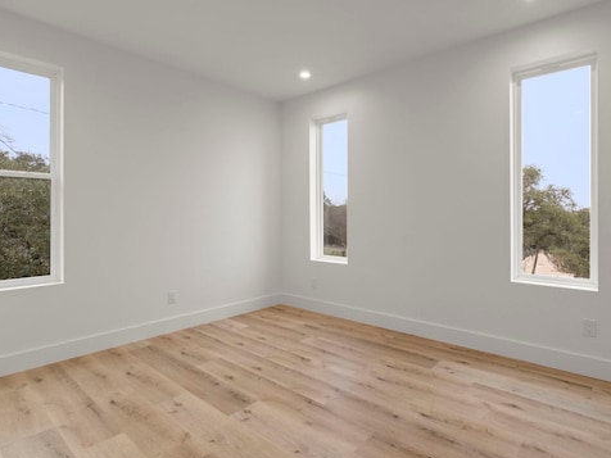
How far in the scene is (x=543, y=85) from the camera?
117 inches

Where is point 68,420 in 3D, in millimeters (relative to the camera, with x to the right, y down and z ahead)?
(-1401, 1132, 2350)

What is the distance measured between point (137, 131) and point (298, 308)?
2.78 meters

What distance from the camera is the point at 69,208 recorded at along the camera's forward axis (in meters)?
3.29

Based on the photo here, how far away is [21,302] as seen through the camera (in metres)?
3.07

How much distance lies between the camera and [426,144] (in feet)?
11.8

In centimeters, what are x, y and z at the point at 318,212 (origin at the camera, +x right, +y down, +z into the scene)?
(19, -22, 487)

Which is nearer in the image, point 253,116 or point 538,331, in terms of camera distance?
point 538,331

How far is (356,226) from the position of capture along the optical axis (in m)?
4.26

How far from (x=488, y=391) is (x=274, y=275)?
10.2 ft

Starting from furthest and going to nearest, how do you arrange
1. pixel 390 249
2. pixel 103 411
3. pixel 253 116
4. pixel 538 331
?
pixel 253 116 > pixel 390 249 > pixel 538 331 > pixel 103 411

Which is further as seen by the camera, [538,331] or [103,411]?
[538,331]

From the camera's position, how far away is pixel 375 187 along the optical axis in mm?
4047

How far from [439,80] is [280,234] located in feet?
9.13

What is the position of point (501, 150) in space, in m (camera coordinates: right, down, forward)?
(1.69, -0.68, 3.11)

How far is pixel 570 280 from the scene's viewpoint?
2886 millimetres

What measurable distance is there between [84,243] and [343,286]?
2.66 meters

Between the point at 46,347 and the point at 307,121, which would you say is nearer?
the point at 46,347

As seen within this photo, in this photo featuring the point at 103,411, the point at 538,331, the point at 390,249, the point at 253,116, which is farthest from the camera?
the point at 253,116

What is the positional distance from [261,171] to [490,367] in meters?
3.38

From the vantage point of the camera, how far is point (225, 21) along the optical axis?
2.99 meters

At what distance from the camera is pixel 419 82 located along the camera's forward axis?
143 inches

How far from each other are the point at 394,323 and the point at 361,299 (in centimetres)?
48
